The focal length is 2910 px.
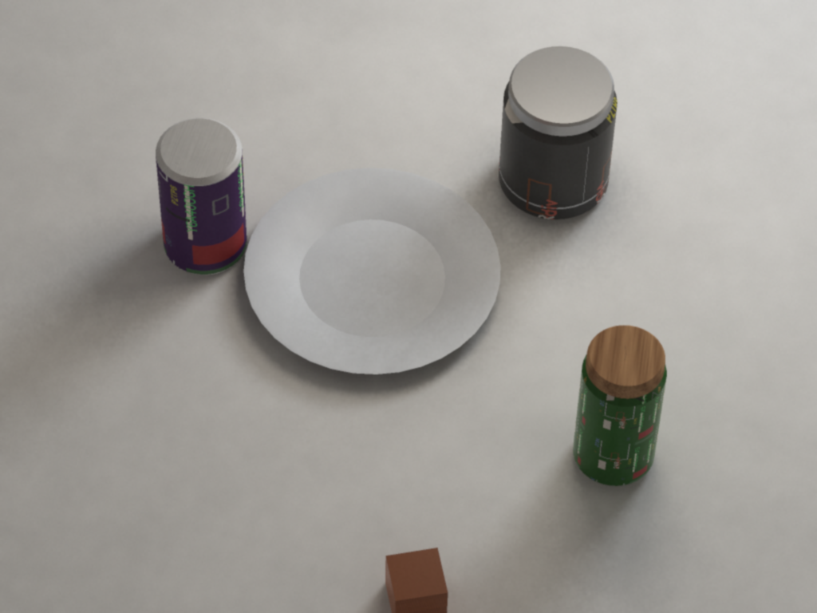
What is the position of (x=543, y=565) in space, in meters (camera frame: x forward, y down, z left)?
(2.143, 0.191, -0.100)

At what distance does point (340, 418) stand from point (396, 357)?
65mm

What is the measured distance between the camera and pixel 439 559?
210.0 cm

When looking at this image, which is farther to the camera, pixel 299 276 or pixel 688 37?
pixel 688 37

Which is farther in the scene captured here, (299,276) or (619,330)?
(299,276)

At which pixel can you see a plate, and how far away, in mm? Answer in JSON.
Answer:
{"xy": [372, 270], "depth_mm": 2293}

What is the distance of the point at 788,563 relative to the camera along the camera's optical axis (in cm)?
214.7

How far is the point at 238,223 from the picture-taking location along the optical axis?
226.2cm

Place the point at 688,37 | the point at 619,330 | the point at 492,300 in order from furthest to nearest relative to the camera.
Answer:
1. the point at 688,37
2. the point at 492,300
3. the point at 619,330

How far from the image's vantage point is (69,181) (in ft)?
7.698

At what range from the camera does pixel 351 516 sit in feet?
7.104

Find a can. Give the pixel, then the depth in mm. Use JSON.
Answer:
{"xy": [202, 195], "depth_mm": 2207}

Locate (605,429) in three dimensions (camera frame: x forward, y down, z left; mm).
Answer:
(2120, 89, -143)

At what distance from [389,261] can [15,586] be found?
402 mm

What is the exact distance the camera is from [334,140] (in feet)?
7.794

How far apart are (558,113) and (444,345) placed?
0.199m

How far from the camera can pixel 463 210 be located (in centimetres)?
231.6

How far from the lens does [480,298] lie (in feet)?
7.437

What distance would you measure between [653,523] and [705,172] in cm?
33.9
